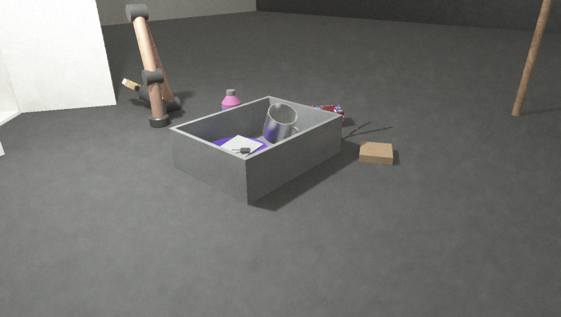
<question>How far away does the mug near [277, 129] sit from the point where this was shot? Answer in a sentence.</question>
<answer>The mug near [277, 129] sits about 42in away.</answer>
<question>Which of pixel [312, 150] and pixel [411, 59] is at the front, depth-wise? Tell me briefly.</question>
<answer>Should be pixel [312, 150].</answer>
<question>Taking 80in as the threshold, is pixel [282, 134] beyond it from the camera?</question>
<answer>no</answer>
<question>how far away is the box near [376, 153] from the camera in this shot
Tell me briefly.</question>
<answer>43in, roughly.</answer>
